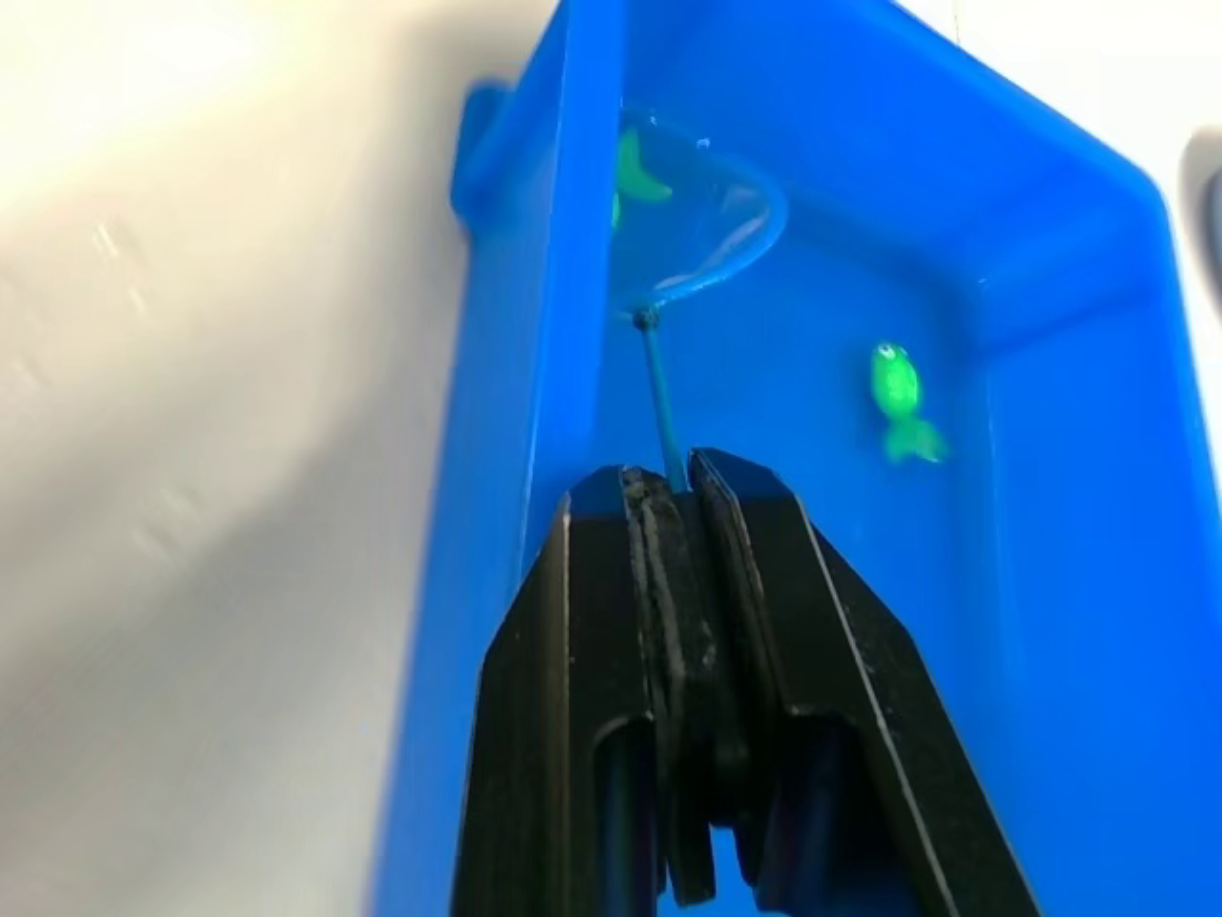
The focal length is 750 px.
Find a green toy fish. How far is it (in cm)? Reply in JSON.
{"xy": [892, 373], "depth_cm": 23.8}
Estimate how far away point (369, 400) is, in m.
0.177
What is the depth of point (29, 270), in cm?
15.0
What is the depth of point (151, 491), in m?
0.149
